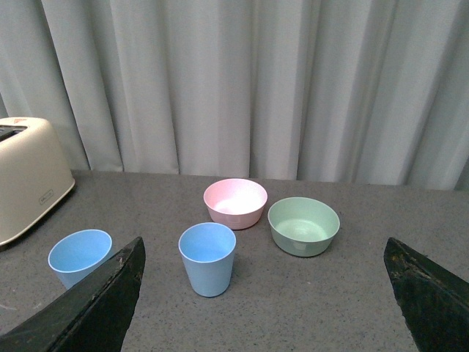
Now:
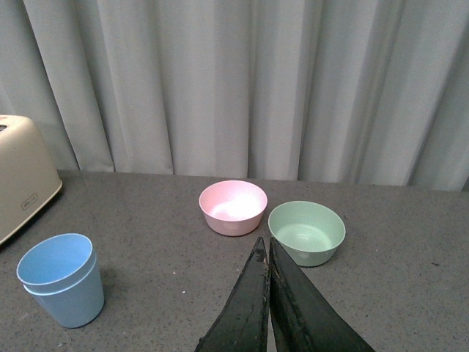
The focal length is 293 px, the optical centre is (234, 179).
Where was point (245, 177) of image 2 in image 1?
[246, 177]
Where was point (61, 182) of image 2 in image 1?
[73, 181]
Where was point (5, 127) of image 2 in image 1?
[26, 127]
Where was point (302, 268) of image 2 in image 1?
[299, 258]
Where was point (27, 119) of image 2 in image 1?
[45, 121]
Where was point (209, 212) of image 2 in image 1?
[213, 206]
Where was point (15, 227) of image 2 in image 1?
[33, 220]
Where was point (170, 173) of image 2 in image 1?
[176, 173]
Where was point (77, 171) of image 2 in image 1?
[88, 170]
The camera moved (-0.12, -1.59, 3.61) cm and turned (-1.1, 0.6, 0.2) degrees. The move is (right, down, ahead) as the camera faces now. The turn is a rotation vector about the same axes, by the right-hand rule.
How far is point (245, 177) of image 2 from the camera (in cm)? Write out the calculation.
Same point in image 1: (246, 177)
Lens distortion: small
Corrected for the turn = (246, 177) rotated by (1.1, -0.6, -0.2) degrees = (243, 171)
Shift in y = 171 - 177 = -6 px, too small to triangulate
Depth by eye: about 67.0 cm
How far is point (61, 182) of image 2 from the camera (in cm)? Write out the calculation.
Same point in image 1: (73, 181)
Lens distortion: small
Corrected for the turn = (73, 181) rotated by (1.1, -0.6, -0.2) degrees = (69, 176)
Shift in x = 69 - 61 = 8 px, too small to triangulate
Depth by eye: about 60.3 cm
